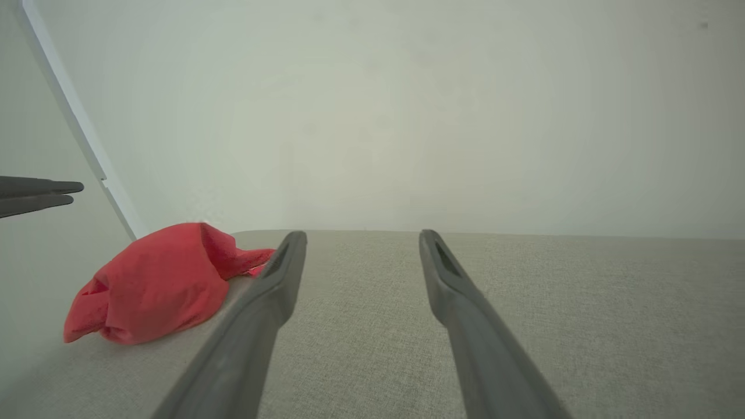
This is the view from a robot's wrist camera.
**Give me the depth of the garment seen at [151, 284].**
Around 266 millimetres.

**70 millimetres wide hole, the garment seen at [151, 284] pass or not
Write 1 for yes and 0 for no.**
0

